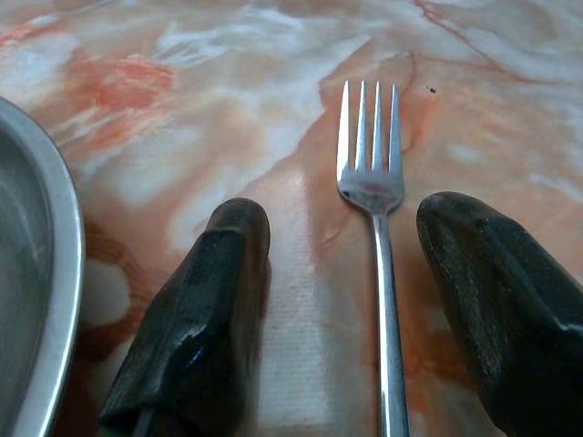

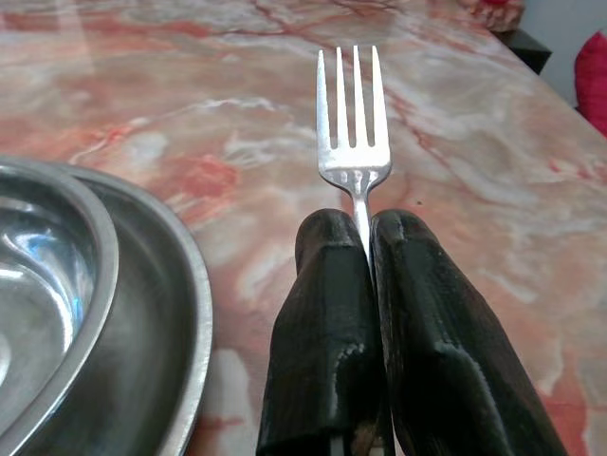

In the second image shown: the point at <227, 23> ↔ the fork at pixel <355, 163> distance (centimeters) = 40
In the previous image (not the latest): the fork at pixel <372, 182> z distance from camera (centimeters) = 13
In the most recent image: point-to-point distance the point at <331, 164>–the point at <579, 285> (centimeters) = 18
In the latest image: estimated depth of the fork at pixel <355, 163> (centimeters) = 12
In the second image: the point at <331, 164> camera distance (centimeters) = 12
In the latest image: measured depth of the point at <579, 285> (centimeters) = 22
